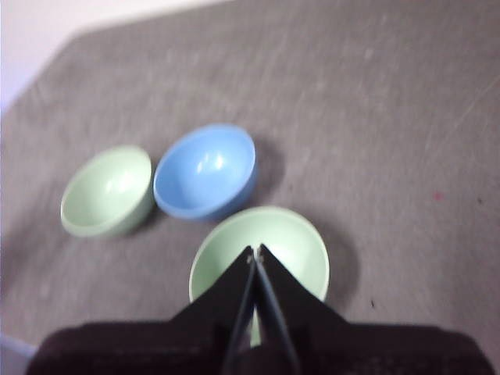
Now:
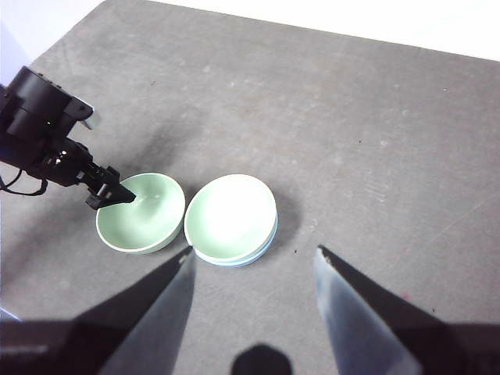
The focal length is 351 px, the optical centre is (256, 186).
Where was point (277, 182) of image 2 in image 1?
[258, 126]
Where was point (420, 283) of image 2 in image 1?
[453, 175]
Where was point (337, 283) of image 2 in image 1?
on the gripper
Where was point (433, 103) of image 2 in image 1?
out of view
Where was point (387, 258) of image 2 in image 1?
[404, 162]
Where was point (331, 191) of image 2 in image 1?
[320, 117]
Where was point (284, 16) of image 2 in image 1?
out of view
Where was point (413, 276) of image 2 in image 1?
[442, 170]
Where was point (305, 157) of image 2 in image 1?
[283, 95]
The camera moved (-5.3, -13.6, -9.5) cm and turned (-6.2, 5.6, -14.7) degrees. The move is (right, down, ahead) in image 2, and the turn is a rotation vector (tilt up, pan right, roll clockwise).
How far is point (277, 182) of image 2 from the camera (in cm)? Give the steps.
In image 1: (258, 126)
Lens distortion: small
Without the rotation = (258, 126) rotated by (6.2, -5.6, 14.7) degrees = (244, 84)
Disparity in y = 84 - 182 = -98 px
Pixels from centre = 84 - 186 = -102 px
Depth = (focal length × move down - pixels from centre × move ahead) / disparity = (351 × (-13.6) - (-102) × (-9.5)) / (-98) = (-4773.6 - 969) / (-98) = -5742.6 / (-98) = 58.6 cm
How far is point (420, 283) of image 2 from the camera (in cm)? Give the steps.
In image 1: (453, 175)
Lens distortion: small
Without the rotation = (453, 175) rotated by (6.2, -5.6, 14.7) degrees = (412, 183)
Disparity in y = 183 - 283 = -100 px
Pixels from centre = 183 - 186 = -3 px
Depth = (focal length × move down - pixels from centre × move ahead) / disparity = (351 × (-13.6) - (-3) × (-9.5)) / (-100) = (-4773.6 - 28.5) / (-100) = -4802.1 / (-100) = 48.0 cm
